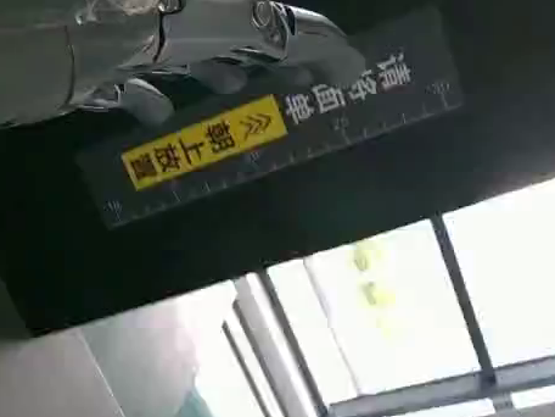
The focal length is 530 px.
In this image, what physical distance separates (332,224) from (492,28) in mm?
124

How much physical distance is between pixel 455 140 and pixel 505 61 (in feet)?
0.139

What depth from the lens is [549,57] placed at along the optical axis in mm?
257

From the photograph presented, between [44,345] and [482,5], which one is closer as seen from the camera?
[482,5]

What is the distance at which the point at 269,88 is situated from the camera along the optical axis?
28.0 centimetres

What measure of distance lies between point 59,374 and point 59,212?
0.127 metres

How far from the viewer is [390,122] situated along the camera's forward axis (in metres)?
0.275

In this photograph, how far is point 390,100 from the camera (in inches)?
10.71

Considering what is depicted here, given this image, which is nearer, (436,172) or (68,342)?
(436,172)

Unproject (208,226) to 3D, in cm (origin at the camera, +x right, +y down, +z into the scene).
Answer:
(-4.1, 1.0, 30.8)

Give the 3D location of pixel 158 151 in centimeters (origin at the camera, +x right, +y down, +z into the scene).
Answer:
(-6.9, -3.2, 30.0)

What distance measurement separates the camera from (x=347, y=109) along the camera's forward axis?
0.907 feet

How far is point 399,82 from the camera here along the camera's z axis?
26.9 cm

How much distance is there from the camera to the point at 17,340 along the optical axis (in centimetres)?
34.1

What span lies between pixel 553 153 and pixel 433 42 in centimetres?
7.9

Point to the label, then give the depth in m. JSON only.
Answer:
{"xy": [203, 142], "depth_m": 0.294}

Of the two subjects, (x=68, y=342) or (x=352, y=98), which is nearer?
(x=352, y=98)

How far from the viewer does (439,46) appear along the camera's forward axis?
26.2 centimetres
